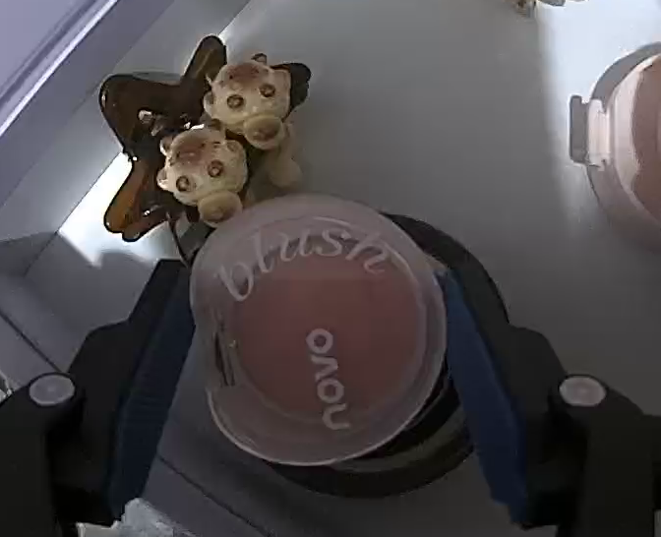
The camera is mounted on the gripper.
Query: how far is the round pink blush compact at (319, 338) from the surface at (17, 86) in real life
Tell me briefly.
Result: It comes to 80 mm.
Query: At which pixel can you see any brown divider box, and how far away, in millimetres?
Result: I don't see any brown divider box in this image.
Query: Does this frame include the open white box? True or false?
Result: True
